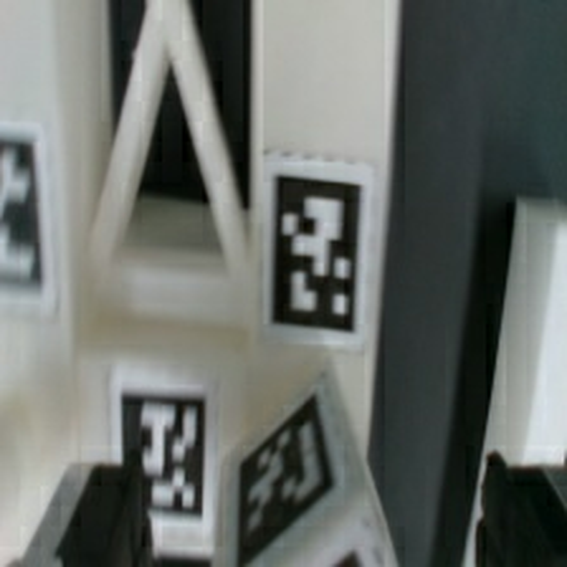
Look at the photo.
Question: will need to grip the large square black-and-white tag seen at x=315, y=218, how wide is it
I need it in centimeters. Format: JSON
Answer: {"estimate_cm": 2.4}

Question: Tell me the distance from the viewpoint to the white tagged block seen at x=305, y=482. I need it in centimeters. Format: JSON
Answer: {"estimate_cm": 7.5}

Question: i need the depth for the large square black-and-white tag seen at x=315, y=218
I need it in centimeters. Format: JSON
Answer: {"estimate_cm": 9.1}

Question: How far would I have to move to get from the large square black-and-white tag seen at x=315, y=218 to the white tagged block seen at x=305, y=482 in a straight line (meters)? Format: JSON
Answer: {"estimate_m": 0.033}

